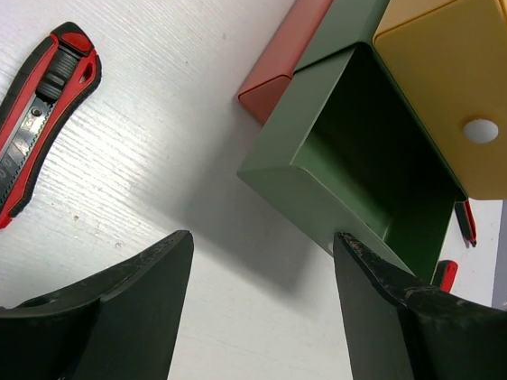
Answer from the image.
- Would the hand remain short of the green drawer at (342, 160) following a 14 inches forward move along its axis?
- no
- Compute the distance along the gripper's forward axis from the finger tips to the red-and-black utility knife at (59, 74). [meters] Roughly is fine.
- 0.12 meters
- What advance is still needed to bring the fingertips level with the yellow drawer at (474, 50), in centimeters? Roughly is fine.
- 12 centimeters
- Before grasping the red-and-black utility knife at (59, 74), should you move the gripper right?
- no
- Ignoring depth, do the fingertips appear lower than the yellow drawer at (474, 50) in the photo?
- yes
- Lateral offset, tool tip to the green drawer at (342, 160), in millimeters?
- right 64 millimeters
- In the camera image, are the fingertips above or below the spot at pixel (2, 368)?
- above
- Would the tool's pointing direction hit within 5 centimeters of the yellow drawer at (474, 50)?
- no
